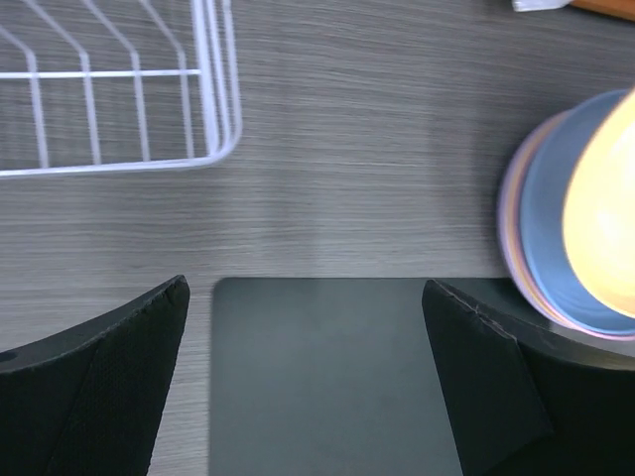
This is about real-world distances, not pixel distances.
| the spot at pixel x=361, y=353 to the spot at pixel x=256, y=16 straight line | 27.7 centimetres |
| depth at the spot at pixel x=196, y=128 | 28.6 centimetres |
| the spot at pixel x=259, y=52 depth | 29.5 centimetres |
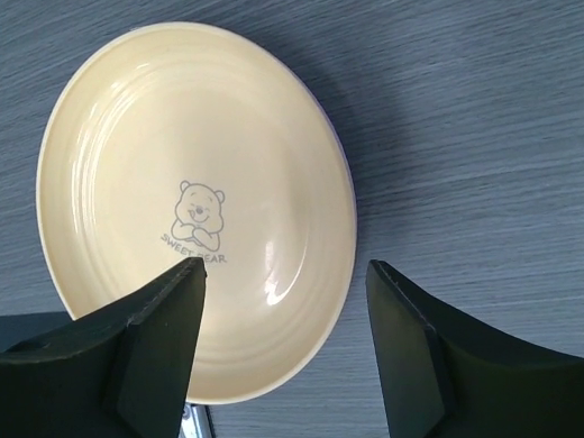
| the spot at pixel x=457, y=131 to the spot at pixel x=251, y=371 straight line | 16.0 centimetres |
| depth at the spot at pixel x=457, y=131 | 20.7 centimetres |
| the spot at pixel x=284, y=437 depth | 27.0 centimetres |
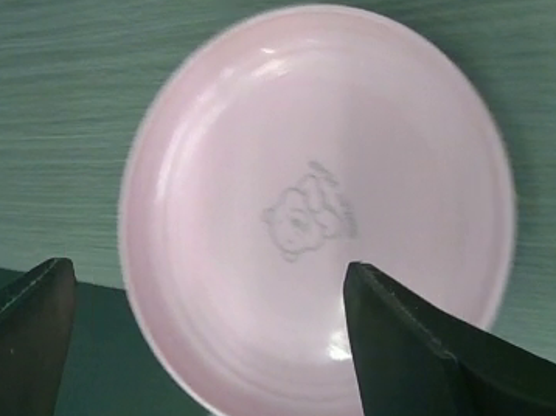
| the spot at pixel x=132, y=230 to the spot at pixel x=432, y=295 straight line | 15.7 centimetres |
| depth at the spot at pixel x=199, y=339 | 31.7 centimetres |
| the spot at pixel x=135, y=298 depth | 32.0 centimetres |
